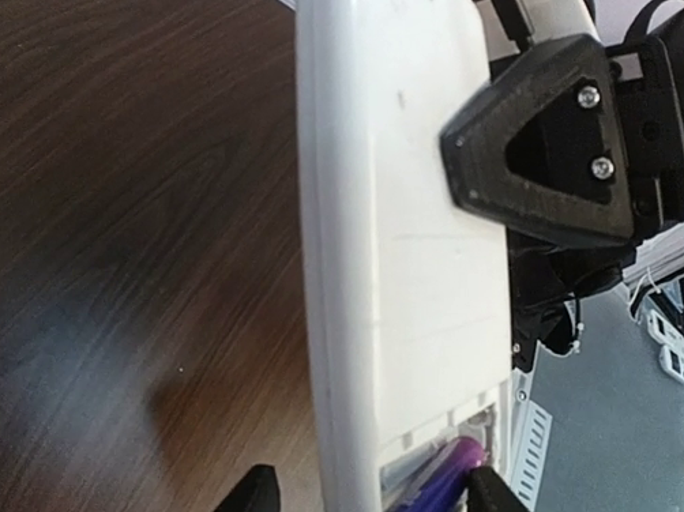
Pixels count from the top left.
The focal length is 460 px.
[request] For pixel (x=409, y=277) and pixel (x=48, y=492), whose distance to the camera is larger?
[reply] pixel (x=48, y=492)
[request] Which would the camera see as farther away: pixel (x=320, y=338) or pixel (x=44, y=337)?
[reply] pixel (x=44, y=337)
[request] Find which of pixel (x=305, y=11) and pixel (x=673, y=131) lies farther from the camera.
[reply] pixel (x=673, y=131)
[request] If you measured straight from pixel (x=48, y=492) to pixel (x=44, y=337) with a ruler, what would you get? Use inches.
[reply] 3.6 inches
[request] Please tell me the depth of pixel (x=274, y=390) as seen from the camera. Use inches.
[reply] 11.7 inches
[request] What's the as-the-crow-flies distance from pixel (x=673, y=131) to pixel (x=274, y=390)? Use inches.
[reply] 10.6 inches
